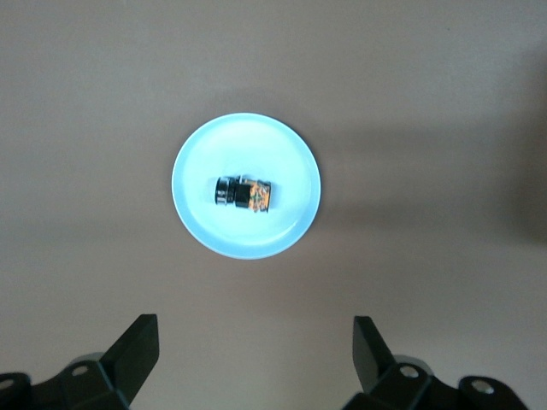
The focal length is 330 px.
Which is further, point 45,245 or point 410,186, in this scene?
point 45,245

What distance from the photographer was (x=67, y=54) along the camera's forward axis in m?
0.39

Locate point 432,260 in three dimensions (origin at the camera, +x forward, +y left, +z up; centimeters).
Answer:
(45.2, -21.5, -7.2)

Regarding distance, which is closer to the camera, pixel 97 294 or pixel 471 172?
pixel 471 172

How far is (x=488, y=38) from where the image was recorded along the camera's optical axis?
14.66 inches

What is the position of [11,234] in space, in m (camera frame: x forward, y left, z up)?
(0.463, 0.374, -0.037)

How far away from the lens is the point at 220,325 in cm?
49.3

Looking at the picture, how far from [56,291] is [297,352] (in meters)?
0.37

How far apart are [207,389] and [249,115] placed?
43.2 cm

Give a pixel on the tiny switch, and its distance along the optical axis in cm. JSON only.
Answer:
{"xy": [244, 195], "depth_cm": 40.2}

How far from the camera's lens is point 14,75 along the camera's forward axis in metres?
0.40

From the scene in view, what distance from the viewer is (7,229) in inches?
18.17

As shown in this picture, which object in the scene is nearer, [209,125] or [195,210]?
[209,125]

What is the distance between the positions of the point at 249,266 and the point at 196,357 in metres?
0.18

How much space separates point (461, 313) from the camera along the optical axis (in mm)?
473

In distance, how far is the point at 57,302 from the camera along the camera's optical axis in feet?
1.61

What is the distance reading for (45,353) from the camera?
52.0 centimetres

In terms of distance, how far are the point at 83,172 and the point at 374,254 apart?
0.41 m
